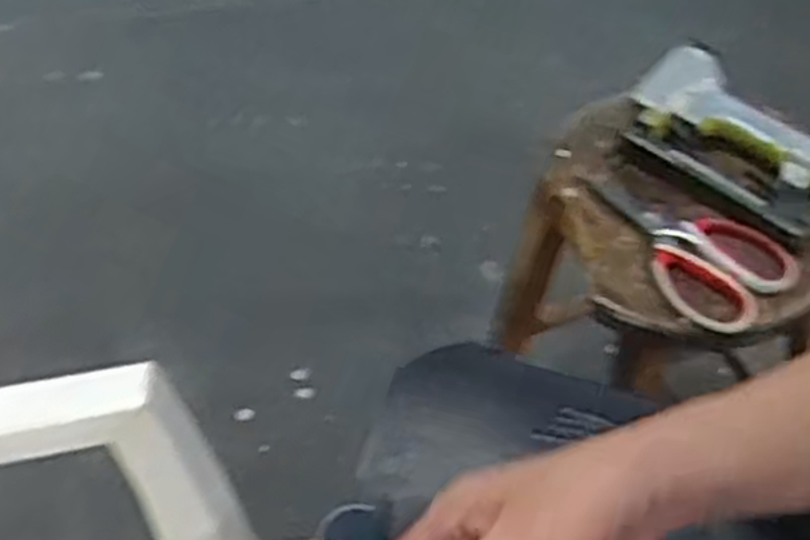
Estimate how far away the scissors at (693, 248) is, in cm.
77.7
